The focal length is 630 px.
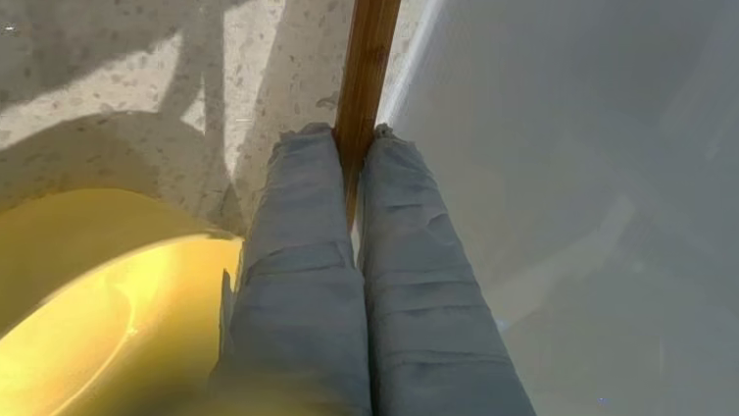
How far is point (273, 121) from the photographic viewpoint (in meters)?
0.221

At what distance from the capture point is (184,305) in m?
0.226

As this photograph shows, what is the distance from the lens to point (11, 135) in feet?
0.496

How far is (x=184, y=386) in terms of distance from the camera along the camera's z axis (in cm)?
23.0

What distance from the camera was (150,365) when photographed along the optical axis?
0.230 metres
